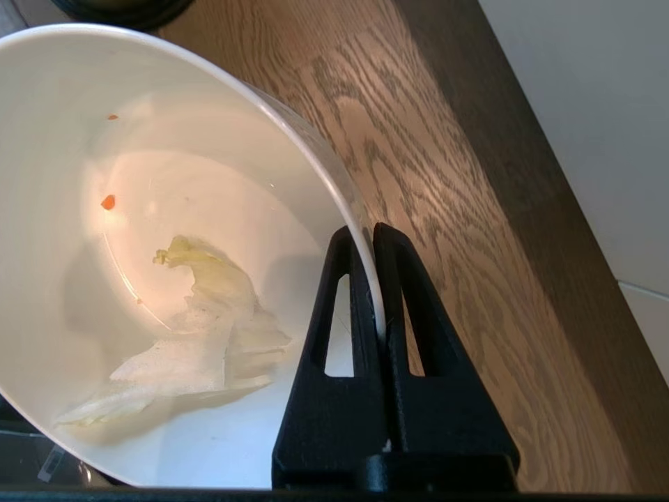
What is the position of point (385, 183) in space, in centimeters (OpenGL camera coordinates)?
(6.6, 8.7, -58.6)

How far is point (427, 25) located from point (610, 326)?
46.9 centimetres

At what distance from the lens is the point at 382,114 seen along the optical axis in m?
0.575

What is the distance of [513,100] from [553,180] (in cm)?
11.6

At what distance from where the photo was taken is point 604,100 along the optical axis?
0.355 metres

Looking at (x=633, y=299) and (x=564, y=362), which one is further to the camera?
(x=564, y=362)

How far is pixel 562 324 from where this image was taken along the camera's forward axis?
2.008ft

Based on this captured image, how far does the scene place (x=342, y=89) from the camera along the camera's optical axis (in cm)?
57.2

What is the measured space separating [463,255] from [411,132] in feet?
0.574

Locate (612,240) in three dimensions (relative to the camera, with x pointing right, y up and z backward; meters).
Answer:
(0.283, 0.011, -0.456)

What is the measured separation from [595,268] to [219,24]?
58.3 cm

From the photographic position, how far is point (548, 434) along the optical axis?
2.083 feet

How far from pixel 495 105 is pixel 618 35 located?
267 millimetres

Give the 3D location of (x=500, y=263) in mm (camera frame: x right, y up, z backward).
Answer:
(220, -16, -599)

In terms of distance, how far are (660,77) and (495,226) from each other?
1.020 feet

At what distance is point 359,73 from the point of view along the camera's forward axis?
0.569 m

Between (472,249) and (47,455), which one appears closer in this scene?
(47,455)

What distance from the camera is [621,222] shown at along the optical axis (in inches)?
16.80

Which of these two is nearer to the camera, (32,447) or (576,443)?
(32,447)

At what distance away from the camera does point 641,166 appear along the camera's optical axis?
13.97 inches

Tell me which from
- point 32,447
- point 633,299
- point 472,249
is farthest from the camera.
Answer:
point 472,249

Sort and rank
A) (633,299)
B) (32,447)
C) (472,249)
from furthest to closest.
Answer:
(472,249) → (633,299) → (32,447)

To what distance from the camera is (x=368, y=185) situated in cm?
58.4
